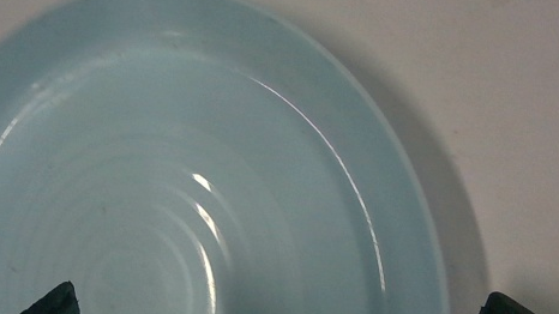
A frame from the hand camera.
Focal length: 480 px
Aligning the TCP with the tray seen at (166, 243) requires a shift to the left.
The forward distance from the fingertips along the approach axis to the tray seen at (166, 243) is 4 centimeters.
